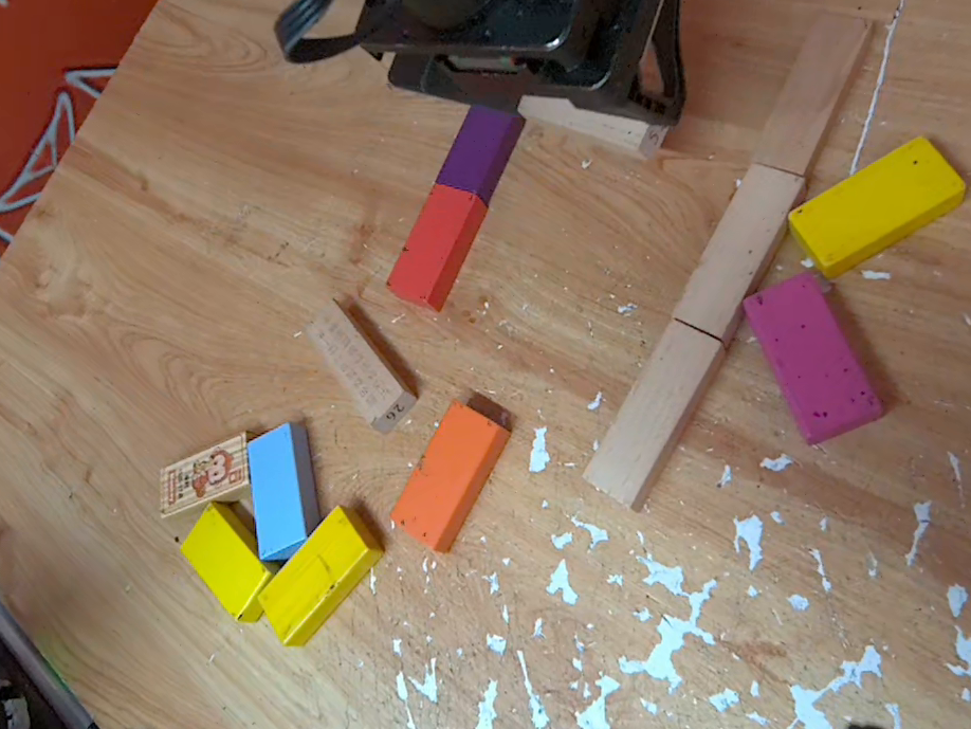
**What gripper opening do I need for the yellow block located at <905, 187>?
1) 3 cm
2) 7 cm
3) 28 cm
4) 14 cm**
1

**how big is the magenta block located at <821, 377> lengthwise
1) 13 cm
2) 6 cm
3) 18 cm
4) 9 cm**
2

